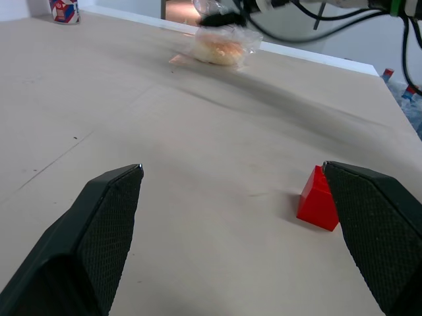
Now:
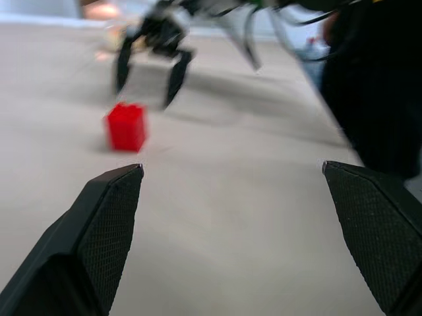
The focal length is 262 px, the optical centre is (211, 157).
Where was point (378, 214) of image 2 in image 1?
on the gripper
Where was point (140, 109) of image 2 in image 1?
hidden
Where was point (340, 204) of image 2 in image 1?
on the gripper
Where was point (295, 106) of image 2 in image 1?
[406, 165]
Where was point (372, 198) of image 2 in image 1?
on the gripper
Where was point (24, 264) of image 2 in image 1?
on the gripper
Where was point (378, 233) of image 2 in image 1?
on the gripper
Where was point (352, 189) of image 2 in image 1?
on the gripper
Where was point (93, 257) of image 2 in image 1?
on the gripper
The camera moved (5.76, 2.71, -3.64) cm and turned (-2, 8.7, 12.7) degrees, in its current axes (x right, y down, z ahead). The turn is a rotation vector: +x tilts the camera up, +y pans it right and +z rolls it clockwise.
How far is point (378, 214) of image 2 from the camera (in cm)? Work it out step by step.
Same point in image 1: it moves with the camera, so can't triangulate
Estimated depth ≈ 6.9 cm
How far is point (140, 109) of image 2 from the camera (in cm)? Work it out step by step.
Same point in image 1: hidden, so can't triangulate
Estimated depth ≈ 25.8 cm
